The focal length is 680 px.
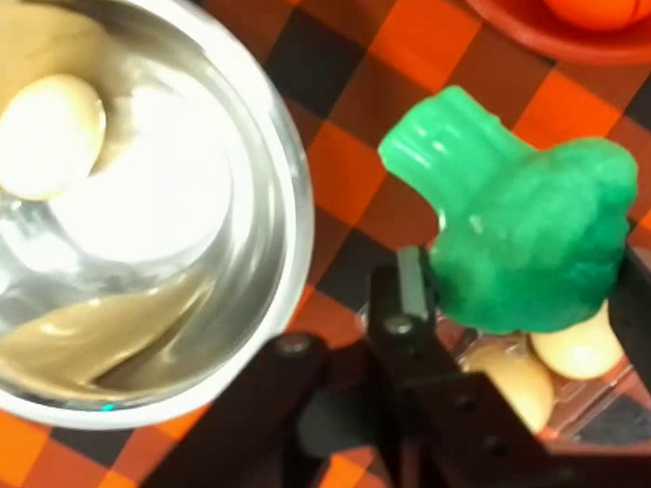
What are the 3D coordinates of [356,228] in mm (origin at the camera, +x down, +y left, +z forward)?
(-8, -16, 351)

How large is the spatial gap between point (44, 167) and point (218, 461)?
0.861ft

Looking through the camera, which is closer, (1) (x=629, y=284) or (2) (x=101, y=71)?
(1) (x=629, y=284)

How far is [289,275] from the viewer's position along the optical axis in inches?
10.98

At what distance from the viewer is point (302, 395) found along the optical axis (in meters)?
0.108

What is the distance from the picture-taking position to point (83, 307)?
35.4 cm

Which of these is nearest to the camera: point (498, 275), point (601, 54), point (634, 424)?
point (498, 275)

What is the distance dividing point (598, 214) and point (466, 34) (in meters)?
0.197

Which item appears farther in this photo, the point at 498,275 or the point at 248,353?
the point at 248,353

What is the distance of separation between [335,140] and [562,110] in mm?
113

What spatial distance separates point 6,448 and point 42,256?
0.134 meters

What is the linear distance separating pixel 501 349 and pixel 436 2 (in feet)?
0.551

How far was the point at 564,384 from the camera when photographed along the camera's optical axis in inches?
14.11

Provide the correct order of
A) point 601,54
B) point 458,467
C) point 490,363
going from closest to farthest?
point 458,467 < point 601,54 < point 490,363

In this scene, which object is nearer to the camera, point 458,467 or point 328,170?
point 458,467

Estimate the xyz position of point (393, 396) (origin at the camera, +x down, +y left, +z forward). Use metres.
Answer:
(0.025, -0.011, 0.113)

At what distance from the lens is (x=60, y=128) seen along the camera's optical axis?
1.044ft

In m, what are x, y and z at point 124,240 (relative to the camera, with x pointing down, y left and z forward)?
(-0.002, 0.102, 0.360)

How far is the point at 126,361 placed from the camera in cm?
33.3

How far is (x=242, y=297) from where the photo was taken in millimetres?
320

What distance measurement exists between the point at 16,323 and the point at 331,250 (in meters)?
0.154

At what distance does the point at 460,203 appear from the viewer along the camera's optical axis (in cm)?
15.9

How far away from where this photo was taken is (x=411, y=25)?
318 millimetres
